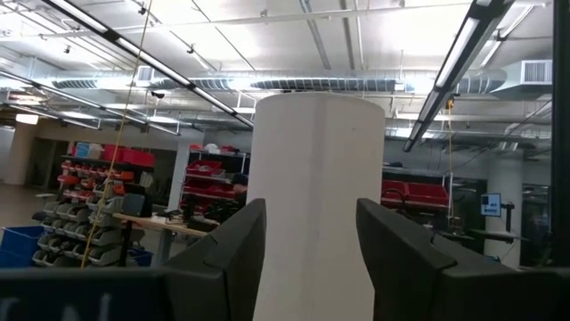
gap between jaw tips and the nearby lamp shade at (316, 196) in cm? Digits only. 17.4
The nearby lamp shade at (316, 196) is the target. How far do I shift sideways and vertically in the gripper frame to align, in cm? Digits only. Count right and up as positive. (1.8, -7.2)
